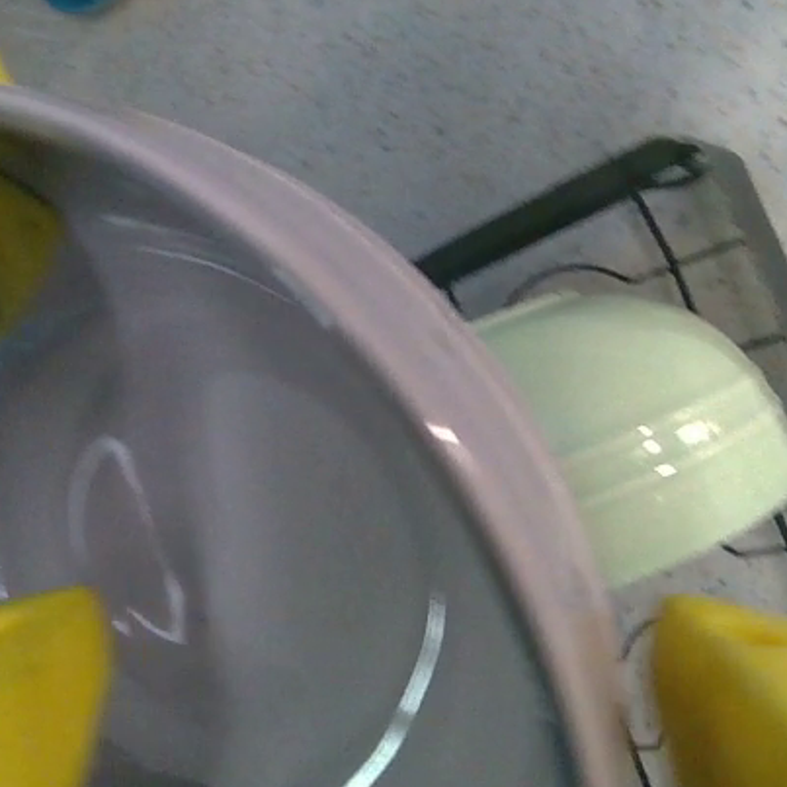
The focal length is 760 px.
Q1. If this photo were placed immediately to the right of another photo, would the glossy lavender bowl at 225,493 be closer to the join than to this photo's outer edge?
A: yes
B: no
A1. A

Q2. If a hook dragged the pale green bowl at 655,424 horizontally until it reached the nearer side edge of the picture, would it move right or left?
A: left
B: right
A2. B

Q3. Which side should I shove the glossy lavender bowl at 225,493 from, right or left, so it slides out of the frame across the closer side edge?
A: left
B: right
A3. B

